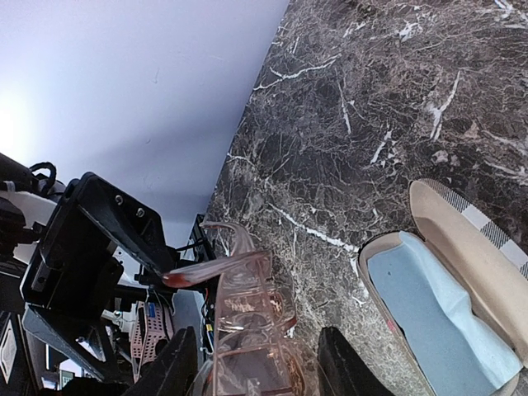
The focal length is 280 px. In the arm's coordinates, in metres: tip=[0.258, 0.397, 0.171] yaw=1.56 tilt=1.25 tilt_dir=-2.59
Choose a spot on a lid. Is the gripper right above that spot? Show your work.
Lid: pixel (475, 251)
Where the gripper would land: (257, 342)
Offset right in the image ~ 0.047 m
Offset up in the image ~ 0.036 m
Image right, in the arm's axes = (cos(yaw), sin(yaw)) = (cos(1.56), sin(1.56)) = (0.011, 1.000)
Image up, in the arm's axes = (-sin(yaw), cos(yaw)) = (-1.000, 0.011)
Move = offset right * image right + offset up * image up = 0.047 * (0.011, 1.000) + 0.036 * (-1.000, 0.011) = (-0.035, 0.047) m
Goal = tip + move = (0.258, 0.397) + (-0.035, 0.047) = (0.223, 0.444) m
Length of the move = sqrt((-0.035)**2 + 0.047**2) = 0.059 m
Lined up (within 0.02 m)? 0.059 >= 0.02, so no
